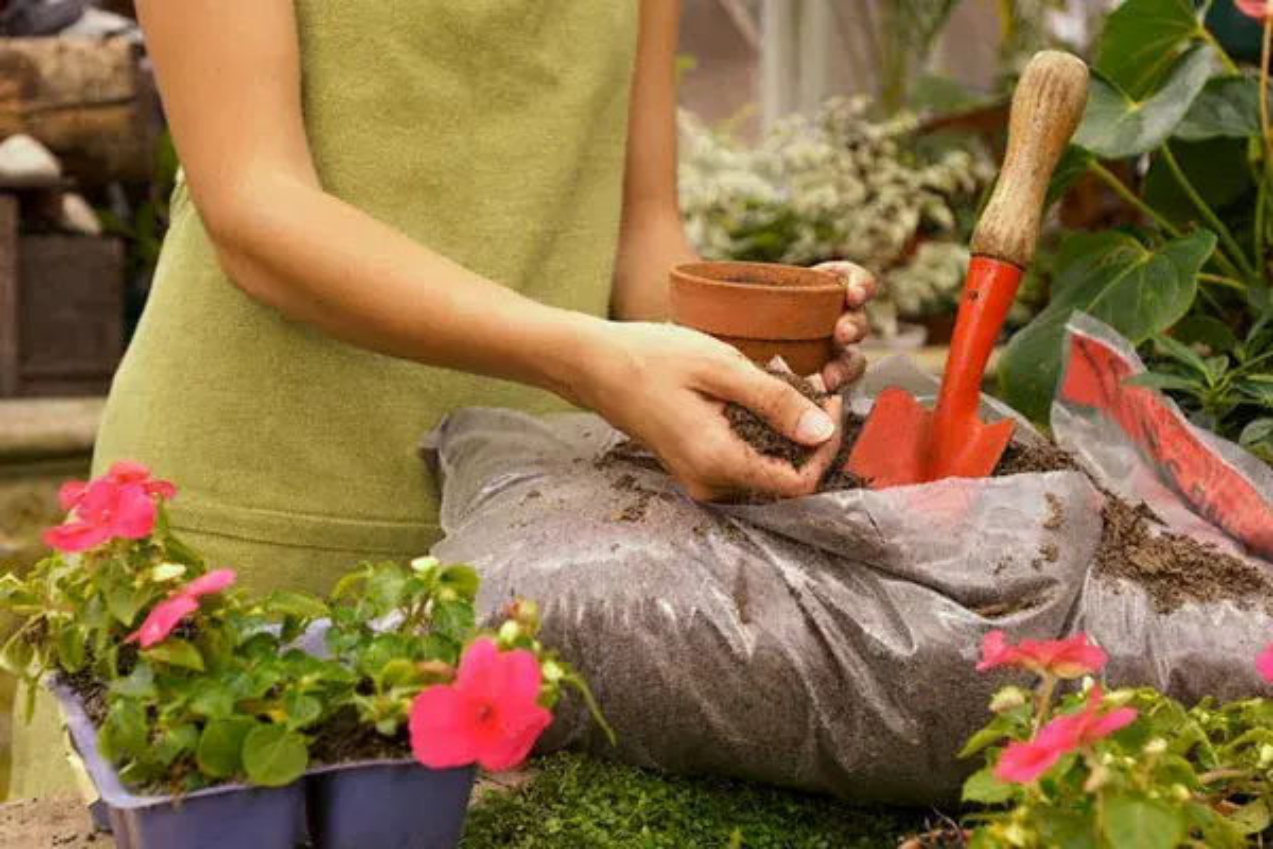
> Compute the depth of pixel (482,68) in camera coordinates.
About 173 cm
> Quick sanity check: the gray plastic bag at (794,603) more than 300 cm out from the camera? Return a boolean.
False
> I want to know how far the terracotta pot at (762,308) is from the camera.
About 148 cm
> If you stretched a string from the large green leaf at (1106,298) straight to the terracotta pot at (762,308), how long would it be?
About 53 cm
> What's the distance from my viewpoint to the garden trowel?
About 155 cm
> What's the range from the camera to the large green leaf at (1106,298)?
About 193 cm
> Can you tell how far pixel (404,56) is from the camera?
About 170 cm
